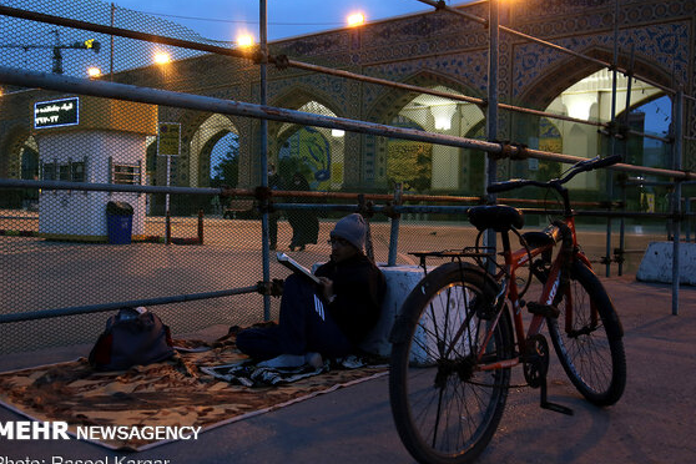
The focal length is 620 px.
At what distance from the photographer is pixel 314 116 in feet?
8.83

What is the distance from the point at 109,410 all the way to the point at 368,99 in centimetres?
2162

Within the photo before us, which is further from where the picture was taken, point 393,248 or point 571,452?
point 393,248

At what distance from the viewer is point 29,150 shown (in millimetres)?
8962

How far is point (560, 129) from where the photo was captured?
29.9m

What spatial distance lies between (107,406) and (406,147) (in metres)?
25.8

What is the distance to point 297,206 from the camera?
4348 mm

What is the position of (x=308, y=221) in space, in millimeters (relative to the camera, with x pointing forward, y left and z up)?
(10859, 683, 185)

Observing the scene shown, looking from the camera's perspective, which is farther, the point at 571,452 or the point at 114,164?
the point at 114,164

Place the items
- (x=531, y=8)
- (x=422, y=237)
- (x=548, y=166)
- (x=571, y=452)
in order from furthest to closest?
(x=548, y=166)
(x=531, y=8)
(x=422, y=237)
(x=571, y=452)

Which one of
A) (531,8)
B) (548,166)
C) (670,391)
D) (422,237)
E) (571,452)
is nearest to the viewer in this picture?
(571,452)

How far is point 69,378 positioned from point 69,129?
29.8 feet

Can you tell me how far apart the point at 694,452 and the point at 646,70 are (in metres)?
18.6

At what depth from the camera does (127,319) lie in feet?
10.5

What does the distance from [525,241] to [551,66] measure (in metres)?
18.3

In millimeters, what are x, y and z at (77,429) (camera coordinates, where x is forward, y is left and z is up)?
(2265, 977, -716)

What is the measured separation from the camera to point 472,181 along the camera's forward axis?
31.0m

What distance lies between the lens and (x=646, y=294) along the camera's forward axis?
20.9 ft

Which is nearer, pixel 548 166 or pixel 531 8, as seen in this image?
pixel 531 8

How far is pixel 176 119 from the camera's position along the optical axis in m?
14.5

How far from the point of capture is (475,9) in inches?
793

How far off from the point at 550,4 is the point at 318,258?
45.8 ft

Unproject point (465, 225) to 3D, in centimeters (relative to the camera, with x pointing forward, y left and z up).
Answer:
(2449, -464, 27)
